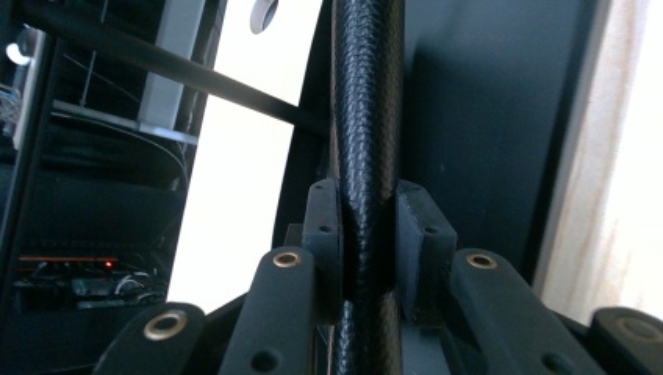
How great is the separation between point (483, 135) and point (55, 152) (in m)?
1.55

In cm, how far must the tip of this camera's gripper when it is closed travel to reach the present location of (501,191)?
8.9

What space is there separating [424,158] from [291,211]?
0.10 m

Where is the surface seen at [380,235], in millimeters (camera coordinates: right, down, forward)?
(13, 13, 94)

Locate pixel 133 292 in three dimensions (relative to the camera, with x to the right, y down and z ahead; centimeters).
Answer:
(-85.3, 45.3, 145.1)

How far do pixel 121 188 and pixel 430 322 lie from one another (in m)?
1.61

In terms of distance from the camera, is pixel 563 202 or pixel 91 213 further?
pixel 91 213

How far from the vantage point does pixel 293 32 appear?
29.8cm

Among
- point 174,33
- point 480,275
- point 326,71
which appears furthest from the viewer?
point 174,33

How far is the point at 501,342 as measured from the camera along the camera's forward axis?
51 mm

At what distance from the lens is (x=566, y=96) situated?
150 millimetres

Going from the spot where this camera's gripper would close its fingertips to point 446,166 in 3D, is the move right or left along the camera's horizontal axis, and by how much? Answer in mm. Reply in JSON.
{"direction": "right", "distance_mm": 53}

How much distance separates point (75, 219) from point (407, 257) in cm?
164.8

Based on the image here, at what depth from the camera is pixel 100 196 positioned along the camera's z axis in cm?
137.8

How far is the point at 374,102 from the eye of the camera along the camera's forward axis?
3.72 inches

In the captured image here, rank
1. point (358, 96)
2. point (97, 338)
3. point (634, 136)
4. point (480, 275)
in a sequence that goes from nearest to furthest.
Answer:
point (480, 275) < point (358, 96) < point (634, 136) < point (97, 338)

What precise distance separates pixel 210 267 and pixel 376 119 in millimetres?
297

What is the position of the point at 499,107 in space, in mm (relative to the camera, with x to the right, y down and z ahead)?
(84, -41, 170)

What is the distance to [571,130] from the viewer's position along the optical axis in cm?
14.8

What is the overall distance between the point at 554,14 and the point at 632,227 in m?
0.10

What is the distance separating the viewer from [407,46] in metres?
0.21

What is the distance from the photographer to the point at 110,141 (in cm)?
135.8

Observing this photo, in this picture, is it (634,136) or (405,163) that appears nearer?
(634,136)

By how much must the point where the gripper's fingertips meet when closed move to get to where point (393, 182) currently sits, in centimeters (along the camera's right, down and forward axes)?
(0.8, -0.9, -1.7)

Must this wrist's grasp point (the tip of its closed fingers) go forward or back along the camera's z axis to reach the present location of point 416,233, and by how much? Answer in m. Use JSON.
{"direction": "back", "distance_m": 0.036}

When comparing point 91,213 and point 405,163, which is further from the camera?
point 91,213

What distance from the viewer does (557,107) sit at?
15.2cm
